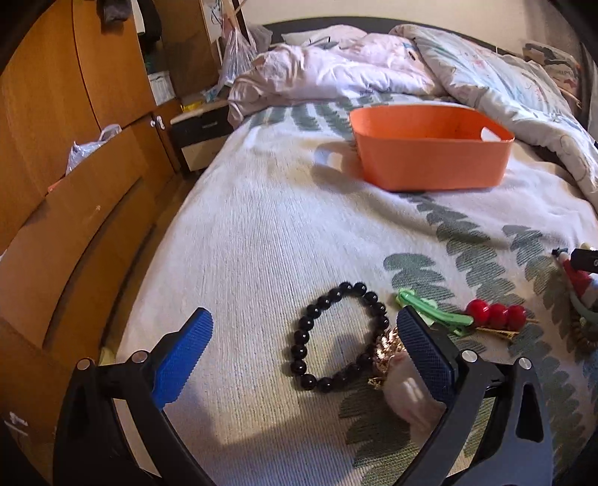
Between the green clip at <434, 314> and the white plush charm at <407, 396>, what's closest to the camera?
The white plush charm
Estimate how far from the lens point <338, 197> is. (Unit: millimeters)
Around 229 mm
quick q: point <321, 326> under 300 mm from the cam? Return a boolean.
True
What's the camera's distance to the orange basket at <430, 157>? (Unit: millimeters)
Around 185 mm
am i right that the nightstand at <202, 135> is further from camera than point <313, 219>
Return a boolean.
True
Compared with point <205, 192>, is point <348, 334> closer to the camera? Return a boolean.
True
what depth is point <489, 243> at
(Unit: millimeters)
Around 150 mm
